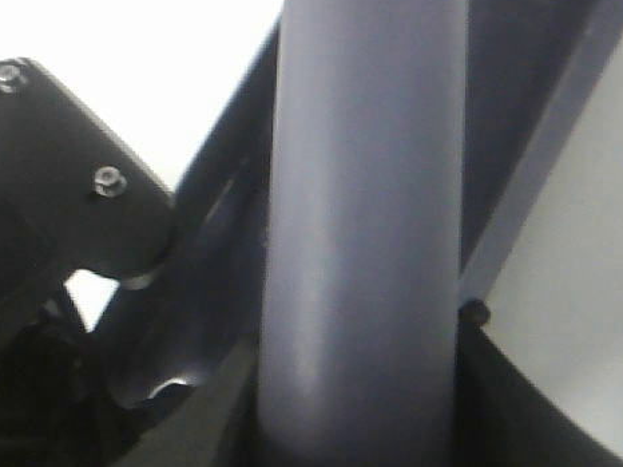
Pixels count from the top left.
Does point (68, 182) appear deeper in the image than the brush handle seen at (365, 240)?
yes
How far from the camera would you say point (555, 353) is?
0.169 meters
Of point (27, 222) and point (393, 50), which has the smaller depth?
point (393, 50)
How far are point (393, 50) and the brush handle seen at (365, 240) from each other?
0.026 meters
Is point (356, 190) more remote from the camera than point (522, 317)?
no
Estimate depth: point (578, 464).
0.075 meters
